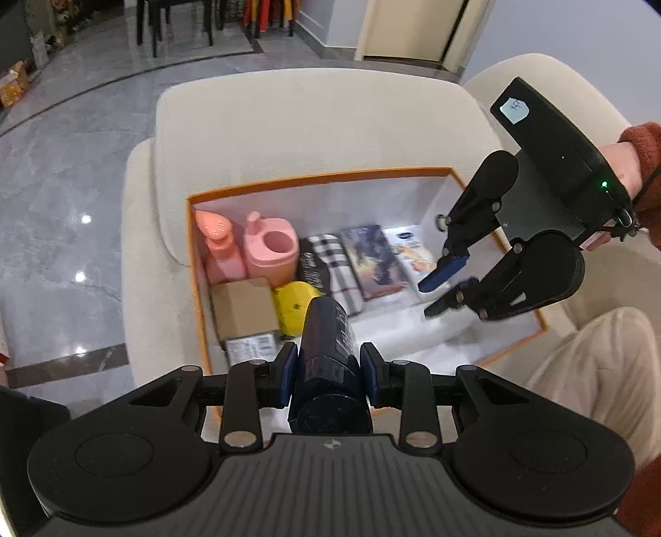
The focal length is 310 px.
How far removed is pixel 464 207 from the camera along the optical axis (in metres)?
0.21

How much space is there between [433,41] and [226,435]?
229.0 cm

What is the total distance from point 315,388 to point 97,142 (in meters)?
1.43

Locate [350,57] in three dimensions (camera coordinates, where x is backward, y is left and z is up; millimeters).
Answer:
(-1522, -114, 1294)

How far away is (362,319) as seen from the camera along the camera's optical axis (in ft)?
1.07

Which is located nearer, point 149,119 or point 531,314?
point 531,314

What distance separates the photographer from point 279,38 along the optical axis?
5.251ft

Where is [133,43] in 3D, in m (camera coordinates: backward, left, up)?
(-1.502, 1.536, 1.787)

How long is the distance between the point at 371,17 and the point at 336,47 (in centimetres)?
28.5

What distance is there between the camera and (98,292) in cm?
67.9

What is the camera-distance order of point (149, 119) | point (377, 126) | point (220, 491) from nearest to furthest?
point (220, 491), point (377, 126), point (149, 119)

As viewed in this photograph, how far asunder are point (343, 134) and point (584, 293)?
0.46 meters

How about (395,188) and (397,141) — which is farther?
(397,141)

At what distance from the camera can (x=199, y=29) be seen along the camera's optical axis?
1.61 meters

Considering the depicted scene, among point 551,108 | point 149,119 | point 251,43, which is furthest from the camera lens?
point 251,43

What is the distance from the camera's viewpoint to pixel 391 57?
5.371 ft

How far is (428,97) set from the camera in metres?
0.47

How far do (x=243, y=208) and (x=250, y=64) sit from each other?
156.8cm

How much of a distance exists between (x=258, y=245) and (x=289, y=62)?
1.62 m

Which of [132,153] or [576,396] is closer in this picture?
[576,396]

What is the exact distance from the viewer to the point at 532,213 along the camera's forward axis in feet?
0.50

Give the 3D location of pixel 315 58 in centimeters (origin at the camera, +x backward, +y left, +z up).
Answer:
(-148.0, 9.6, 124.7)

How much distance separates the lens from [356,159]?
395 mm
